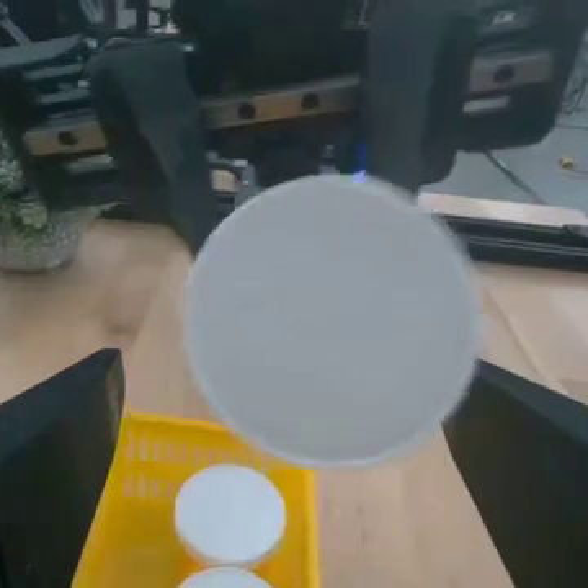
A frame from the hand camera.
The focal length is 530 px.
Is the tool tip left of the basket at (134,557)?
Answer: no
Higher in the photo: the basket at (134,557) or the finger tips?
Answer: the finger tips
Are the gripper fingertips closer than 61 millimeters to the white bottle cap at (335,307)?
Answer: yes
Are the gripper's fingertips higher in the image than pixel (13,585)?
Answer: yes
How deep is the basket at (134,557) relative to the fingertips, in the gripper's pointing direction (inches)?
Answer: approx. 4.0 inches
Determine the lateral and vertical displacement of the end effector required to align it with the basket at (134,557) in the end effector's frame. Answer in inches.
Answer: left: 2.3 inches; down: 6.2 inches
